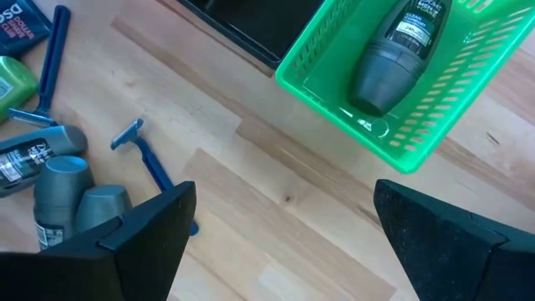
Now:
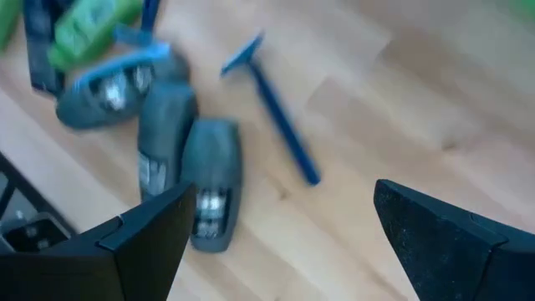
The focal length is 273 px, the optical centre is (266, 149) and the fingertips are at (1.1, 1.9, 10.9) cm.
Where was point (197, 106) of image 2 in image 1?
[92, 174]
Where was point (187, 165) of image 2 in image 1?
[81, 228]
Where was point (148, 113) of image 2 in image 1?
[41, 187]
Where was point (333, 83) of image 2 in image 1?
[203, 152]
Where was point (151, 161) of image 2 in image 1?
[47, 229]
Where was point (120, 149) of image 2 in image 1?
[21, 213]
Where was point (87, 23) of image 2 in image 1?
out of view
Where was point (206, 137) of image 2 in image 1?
[97, 203]
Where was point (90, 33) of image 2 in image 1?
out of view
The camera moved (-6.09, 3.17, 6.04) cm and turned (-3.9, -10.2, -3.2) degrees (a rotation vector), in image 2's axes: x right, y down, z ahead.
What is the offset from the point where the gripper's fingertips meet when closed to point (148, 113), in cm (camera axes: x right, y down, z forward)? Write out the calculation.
In image 1: (41, 187)
Lens distortion: small
Corrected for the turn = (41, 187) rotated by (3.9, 10.2, 3.2) degrees = (113, 155)
Disparity in y = 155 - 113 = 42 px
Pixels from centre = 155 - 149 = 6 px
Depth = (focal length * move down - pixels from centre * move ahead) / disparity = (273 * 3.17 - 6 * 6.04) / 42 = (865.41 - 36.24) / 42 = 829.17 / 42 = 19.7 cm
Right of the camera = (x - centre x) * depth / focal length = (148 - 266) * 19.7 / 273 = -8.5 cm
Down from the camera = (y - centre y) * depth / focal length = (113 - 149) * 19.7 / 273 = -2.6 cm
From the fingertips = (right, down, depth) - fingertips = (-8.5, -2.6, 19.7) - (1.1, 1.9, 10.9) = (-9.6, -4.5, 8.8) cm
Between the fingers? no
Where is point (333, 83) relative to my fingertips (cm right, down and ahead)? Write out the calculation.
In image 1: (203, 152)
Lens distortion: small
Corrected for the turn = (203, 152) rotated by (3.9, 10.2, 3.2) degrees = (253, 131)
Disparity in x = 253 - 333 = -80 px
Pixels from centre = 253 - 266 = -13 px
Depth = (focal length * move right - pixels from centre * move ahead) / disparity = (273 * (-6.09) - (-13) * 6.04) / (-80) = (-1662.57 - (-78.52)) / (-80) = -1584.05 / (-80) = 19.8 cm
Right of the camera = (x - centre x) * depth / focal length = (333 - 266) * 19.8 / 273 = 4.9 cm
Down from the camera = (y - centre y) * depth / focal length = (83 - 149) * 19.8 / 273 = -4.8 cm
From the fingertips = (right, down, depth) - fingertips = (4.9, -4.8, 19.8) - (1.1, 1.9, 10.9) = (3.8, -6.7, 8.9) cm
Between the fingers? no
